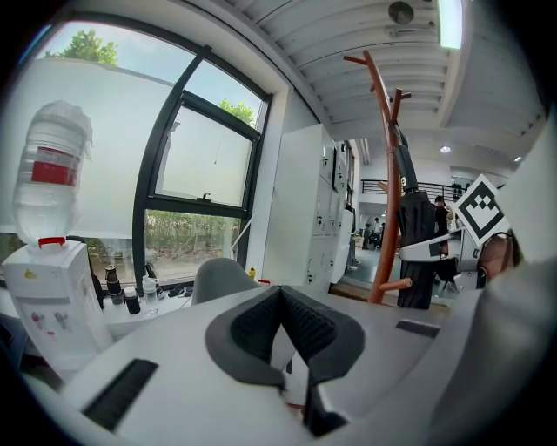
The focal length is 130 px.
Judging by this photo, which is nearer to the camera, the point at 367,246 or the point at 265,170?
the point at 265,170

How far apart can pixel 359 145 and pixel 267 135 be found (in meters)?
5.789

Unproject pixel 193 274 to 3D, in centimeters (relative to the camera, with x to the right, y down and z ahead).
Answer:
(-75.4, 45.6, 100.7)

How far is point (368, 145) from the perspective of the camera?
499.0 cm

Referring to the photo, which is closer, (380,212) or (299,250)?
(299,250)

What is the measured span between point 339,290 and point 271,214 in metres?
1.428

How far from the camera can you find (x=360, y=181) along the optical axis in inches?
226.58

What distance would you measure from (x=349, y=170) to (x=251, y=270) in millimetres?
6020

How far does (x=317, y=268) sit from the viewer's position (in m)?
1.105

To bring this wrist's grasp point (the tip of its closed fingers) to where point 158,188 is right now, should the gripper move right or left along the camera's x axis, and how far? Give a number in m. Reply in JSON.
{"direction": "left", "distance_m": 0.853}

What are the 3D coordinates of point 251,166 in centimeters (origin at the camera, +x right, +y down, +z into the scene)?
(-28.0, -57.4, 125.6)

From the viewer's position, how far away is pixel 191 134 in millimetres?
808

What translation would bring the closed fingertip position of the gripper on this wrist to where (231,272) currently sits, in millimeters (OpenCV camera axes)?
(-274, 219, 577)

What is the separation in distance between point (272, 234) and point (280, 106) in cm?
138.1

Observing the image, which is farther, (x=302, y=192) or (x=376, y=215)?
(x=376, y=215)

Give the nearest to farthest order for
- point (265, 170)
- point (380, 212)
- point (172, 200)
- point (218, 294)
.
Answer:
point (218, 294)
point (172, 200)
point (265, 170)
point (380, 212)

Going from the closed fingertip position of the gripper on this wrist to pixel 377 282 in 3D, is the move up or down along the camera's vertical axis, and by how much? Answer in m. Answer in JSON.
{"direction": "down", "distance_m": 0.080}

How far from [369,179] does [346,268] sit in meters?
5.585

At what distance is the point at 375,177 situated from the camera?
533.1 cm

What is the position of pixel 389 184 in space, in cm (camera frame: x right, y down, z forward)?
(25.2, -9.0, 24.2)

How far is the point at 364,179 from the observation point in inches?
223.53

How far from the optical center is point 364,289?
1.618m

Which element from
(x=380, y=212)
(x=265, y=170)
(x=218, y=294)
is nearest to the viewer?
(x=218, y=294)

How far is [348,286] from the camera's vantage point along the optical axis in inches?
68.04

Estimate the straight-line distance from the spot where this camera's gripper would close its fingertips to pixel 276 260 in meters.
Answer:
1.007

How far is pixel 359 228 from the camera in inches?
224.30

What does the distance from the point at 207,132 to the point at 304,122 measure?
1.199m
